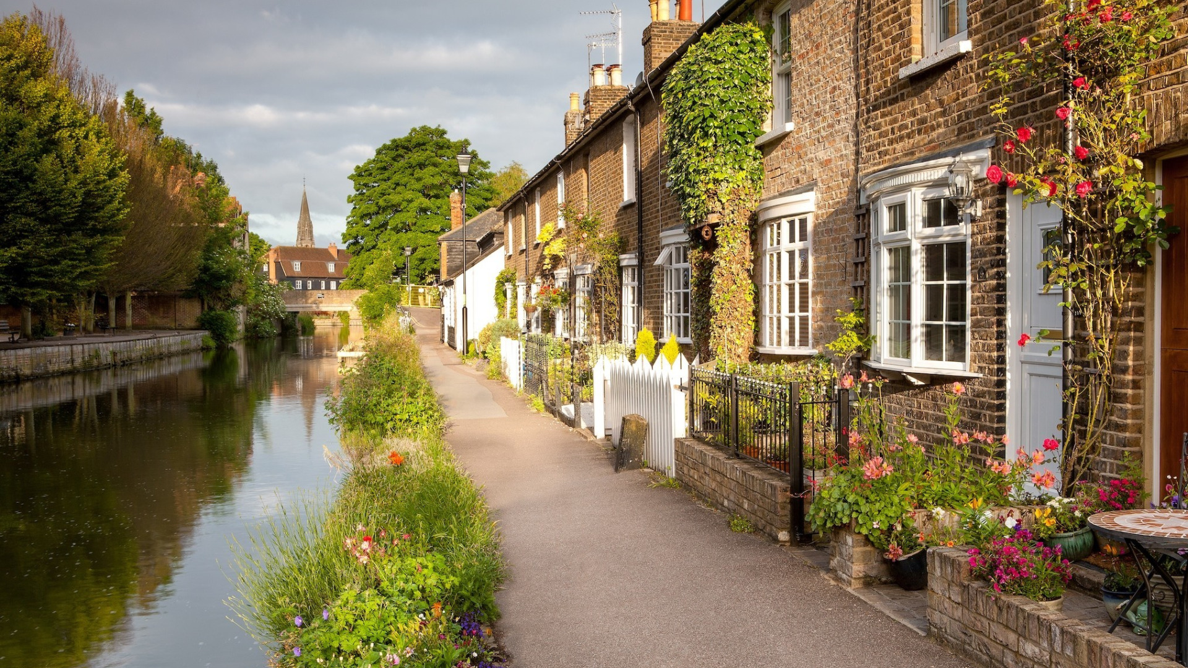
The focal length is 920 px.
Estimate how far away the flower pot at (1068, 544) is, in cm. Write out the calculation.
Opposite edges: (1048, 544), (1093, 535)
True span ≈ 28.9 cm
Span in pixels = √((1093 - 1048)² + (544 - 535)²) = 46 px
Depth = focal length × true span / span in pixels = 920 × 28.9 / 46 = 578.0 cm
